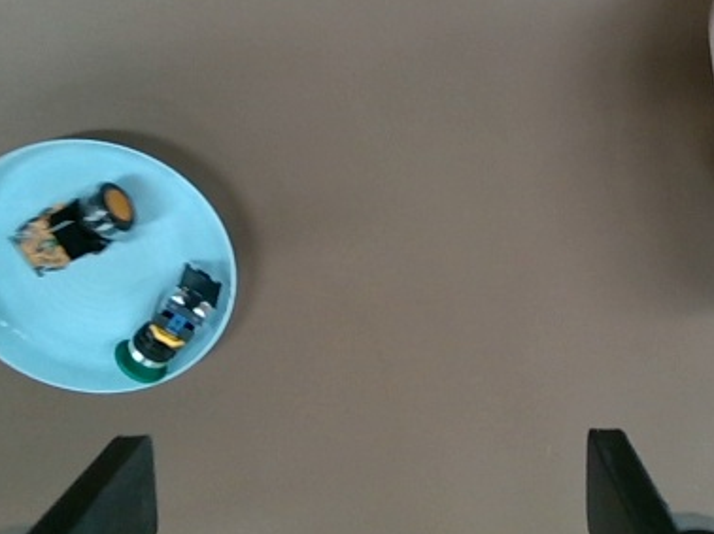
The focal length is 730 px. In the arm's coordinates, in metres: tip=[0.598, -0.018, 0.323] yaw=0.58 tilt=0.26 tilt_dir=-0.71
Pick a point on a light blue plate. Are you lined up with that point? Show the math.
Light blue plate: pixel (57, 325)
Spot straight below the gripper: (365, 96)
Offset right in the image ≈ -0.224 m
Offset up in the image ≈ -0.157 m
Image right, in the arm's axes = (cos(yaw), sin(yaw)) = (cos(0.58), sin(0.58)) = (0.836, 0.548)
Image up, in the arm's axes = (-sin(yaw), cos(yaw)) = (-0.548, 0.836)
Move = offset right × image right + offset up × image up = -0.224 × (0.836, 0.548) + (-0.157) × (-0.548, 0.836) = (-0.101, -0.254) m
Target = tip + move = (0.598, -0.018) + (-0.101, -0.254) = (0.497, -0.272) m
Distance to move = √((-0.101)² + (-0.254)²) = 0.273 m
Lined up (within 0.02 m)? 0.273 ≥ 0.02, so no
